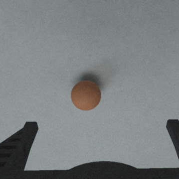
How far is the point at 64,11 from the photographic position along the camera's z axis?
0.714ft

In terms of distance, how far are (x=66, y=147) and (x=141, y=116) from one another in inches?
5.54

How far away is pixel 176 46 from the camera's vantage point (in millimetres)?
233

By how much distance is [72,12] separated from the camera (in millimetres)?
218

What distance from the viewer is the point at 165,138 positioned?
317 millimetres

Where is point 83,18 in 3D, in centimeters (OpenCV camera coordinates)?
(-0.7, -8.2, 22.1)

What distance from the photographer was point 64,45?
238 mm

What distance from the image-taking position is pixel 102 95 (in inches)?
10.83

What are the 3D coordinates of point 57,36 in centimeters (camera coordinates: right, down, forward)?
(-3.8, -6.4, 23.3)

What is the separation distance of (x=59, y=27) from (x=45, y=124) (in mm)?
154

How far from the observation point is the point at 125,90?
0.270 m

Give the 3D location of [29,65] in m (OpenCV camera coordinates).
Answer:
(-0.078, -0.031, 0.254)

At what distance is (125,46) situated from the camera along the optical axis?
236 mm

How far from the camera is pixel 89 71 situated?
25.6cm
